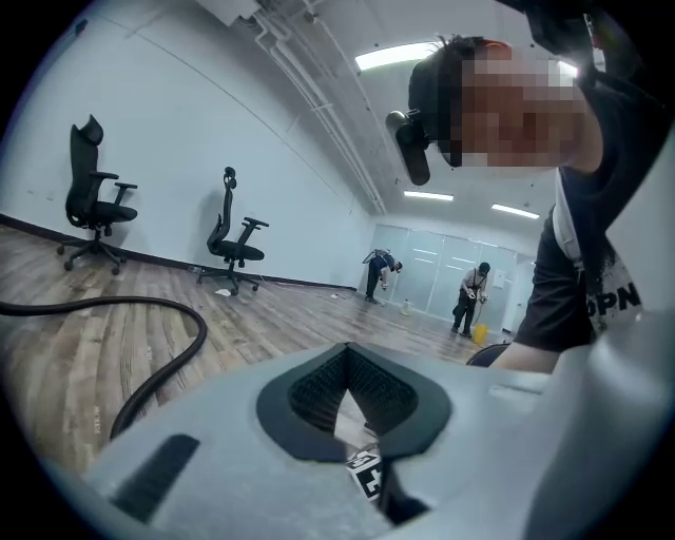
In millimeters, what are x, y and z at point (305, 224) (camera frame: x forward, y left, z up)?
(2872, 626, 811)

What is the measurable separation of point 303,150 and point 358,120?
145.4 cm

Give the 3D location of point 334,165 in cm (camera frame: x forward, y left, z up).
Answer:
(314.1, 9.3, 224.6)

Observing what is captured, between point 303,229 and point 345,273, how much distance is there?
1997mm

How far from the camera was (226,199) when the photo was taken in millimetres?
1333

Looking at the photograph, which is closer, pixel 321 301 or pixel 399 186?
pixel 321 301

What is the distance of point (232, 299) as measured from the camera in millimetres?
1224

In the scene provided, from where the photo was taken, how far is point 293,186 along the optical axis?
2.440m

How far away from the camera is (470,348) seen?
1628 millimetres

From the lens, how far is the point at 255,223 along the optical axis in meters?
1.516

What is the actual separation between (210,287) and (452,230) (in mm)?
5457

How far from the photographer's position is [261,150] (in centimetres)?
177.6

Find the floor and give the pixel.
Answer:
(129, 333)

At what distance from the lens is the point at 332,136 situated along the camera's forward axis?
236.2 centimetres

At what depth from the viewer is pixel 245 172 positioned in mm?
1714

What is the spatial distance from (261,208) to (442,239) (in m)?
4.622

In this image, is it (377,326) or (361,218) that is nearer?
(377,326)

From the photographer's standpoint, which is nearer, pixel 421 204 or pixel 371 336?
pixel 371 336
